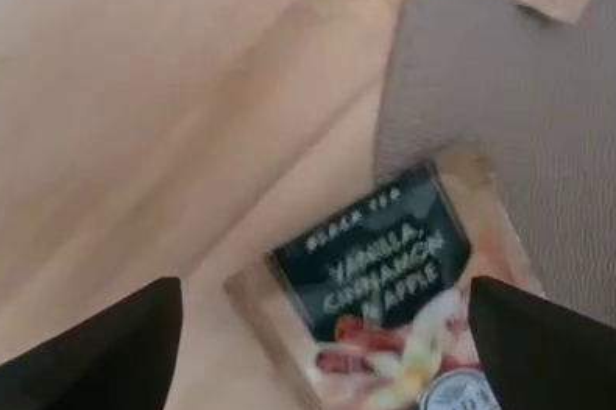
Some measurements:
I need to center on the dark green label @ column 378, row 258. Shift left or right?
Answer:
right
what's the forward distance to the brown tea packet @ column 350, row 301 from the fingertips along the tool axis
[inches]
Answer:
0.3 in
